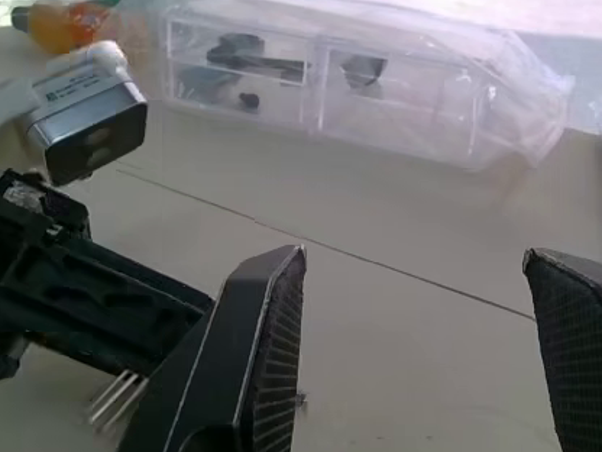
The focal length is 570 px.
Checking: how far is the surface at column 337, row 97 from my camera right now?
Options: 0.809 m | 0.494 m
-> 0.494 m
Checking: how far is the surface at column 236, row 339 from my camera right now?
Options: 0.068 m | 0.128 m
-> 0.068 m
Checking: how far is the surface at column 243, row 388 from my camera right now?
Options: 0.043 m | 0.061 m
-> 0.061 m
